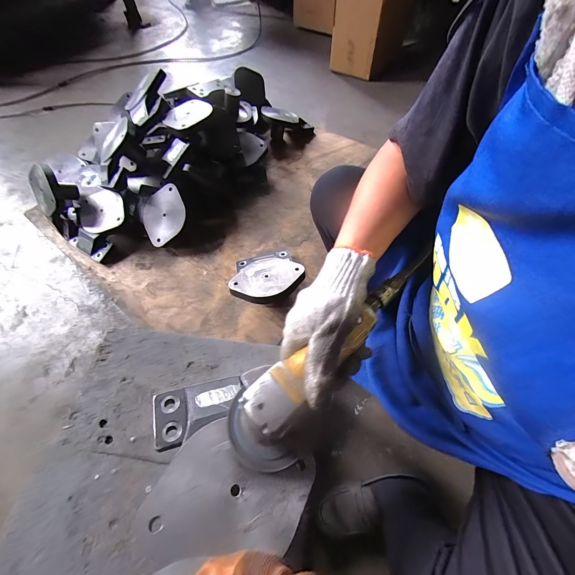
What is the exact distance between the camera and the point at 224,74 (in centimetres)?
194.7

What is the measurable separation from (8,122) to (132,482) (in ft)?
6.737

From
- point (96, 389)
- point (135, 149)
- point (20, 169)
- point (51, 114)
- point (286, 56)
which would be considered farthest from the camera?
point (286, 56)

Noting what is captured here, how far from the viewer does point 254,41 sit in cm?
217.0

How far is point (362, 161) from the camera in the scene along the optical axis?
0.935 metres

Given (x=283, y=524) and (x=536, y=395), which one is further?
(x=283, y=524)

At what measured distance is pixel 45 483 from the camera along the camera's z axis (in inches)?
13.47

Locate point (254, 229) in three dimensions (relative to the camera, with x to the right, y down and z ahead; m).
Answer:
(-0.100, -0.173, 0.796)

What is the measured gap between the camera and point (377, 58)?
1.645 metres

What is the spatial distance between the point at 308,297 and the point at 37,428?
0.815 meters

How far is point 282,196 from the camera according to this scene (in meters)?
0.864

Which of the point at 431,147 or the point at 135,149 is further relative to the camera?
the point at 135,149

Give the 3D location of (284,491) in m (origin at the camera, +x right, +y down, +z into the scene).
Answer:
(-0.004, 0.206, 0.267)

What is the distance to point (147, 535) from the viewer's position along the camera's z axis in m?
0.226

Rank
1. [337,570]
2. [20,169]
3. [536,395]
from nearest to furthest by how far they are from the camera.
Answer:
[536,395] < [337,570] < [20,169]

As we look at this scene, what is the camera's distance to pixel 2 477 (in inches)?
23.82

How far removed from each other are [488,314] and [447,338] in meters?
0.099

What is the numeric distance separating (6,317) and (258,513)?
1034 mm

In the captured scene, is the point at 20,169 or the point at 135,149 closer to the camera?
the point at 135,149

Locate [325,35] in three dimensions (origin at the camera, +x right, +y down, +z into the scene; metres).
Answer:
(0.272, -1.809, 1.897)

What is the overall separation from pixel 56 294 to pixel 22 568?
30.77 inches

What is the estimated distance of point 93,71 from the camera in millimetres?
1760

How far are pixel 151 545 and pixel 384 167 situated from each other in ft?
1.454
